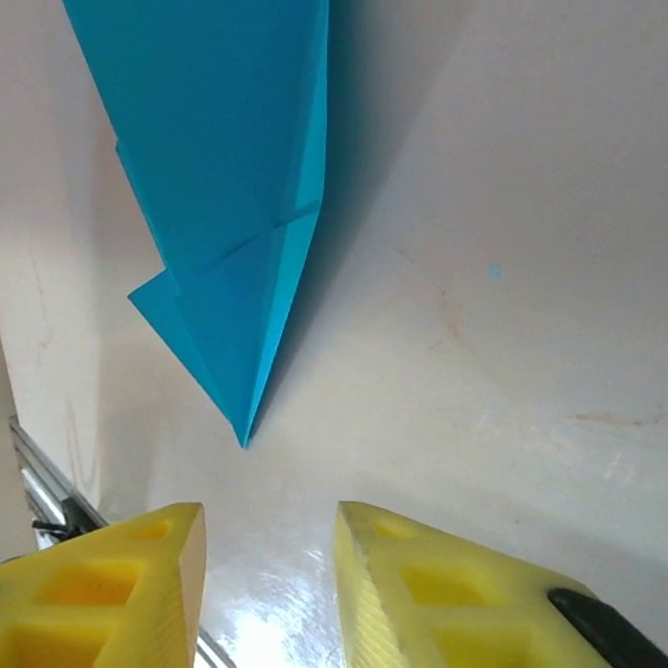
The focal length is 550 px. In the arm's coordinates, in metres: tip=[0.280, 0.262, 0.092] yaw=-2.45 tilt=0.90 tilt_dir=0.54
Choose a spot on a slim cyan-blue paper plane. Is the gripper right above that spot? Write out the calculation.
Slim cyan-blue paper plane: pixel (212, 86)
Going straight down, the gripper lands at: (510, 399)
Error right in the picture ≈ -0.080 m
Error up in the picture ≈ 0.076 m
Picture right, in the arm's axes = (cos(yaw), sin(yaw)) = (cos(-2.45), sin(-2.45)) = (-0.770, -0.638)
Picture up, in the arm's axes = (-sin(yaw), cos(yaw)) = (0.638, -0.770)
Move = error right · picture right + error up · picture up = -0.080 · (-0.770, -0.638) + 0.076 · (0.638, -0.770) = (0.110, -0.007) m
Target = tip + move = (0.280, 0.262) + (0.110, -0.007) = (0.390, 0.255) m
Length of the move = √(0.110² + (-0.007)²) = 0.110 m
Lined up (within 0.02 m)? 0.110 ≥ 0.02, so no
